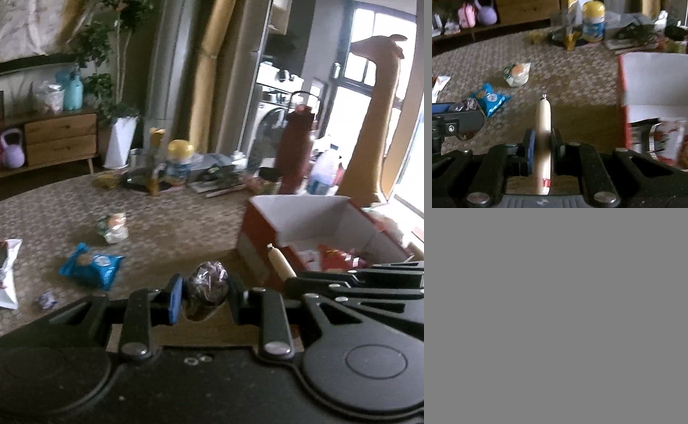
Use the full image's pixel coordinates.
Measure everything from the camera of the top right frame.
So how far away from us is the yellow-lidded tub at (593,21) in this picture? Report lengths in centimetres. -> Approximately 53.9 cm
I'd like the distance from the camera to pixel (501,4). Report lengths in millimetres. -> Approximately 1526 mm
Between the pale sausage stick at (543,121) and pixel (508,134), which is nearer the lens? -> The pale sausage stick at (543,121)
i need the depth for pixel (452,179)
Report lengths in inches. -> Approximately 2.5 in
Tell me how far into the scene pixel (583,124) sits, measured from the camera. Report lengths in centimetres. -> Approximately 37.8 cm
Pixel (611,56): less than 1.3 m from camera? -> Yes
